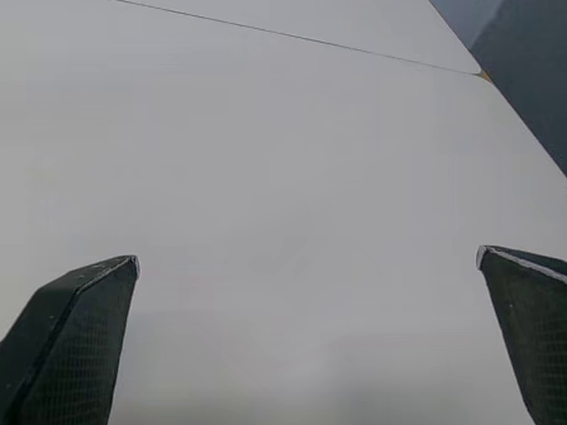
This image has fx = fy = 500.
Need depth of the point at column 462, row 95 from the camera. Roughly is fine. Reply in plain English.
It's about 0.29 meters away.
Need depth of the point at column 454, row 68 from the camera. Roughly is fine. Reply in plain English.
It's about 0.31 meters away.
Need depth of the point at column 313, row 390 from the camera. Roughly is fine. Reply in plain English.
It's about 0.13 meters away.
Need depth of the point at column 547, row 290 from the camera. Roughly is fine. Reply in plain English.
It's about 0.08 meters away.
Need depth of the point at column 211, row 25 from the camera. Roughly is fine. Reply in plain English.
It's about 0.25 meters away.
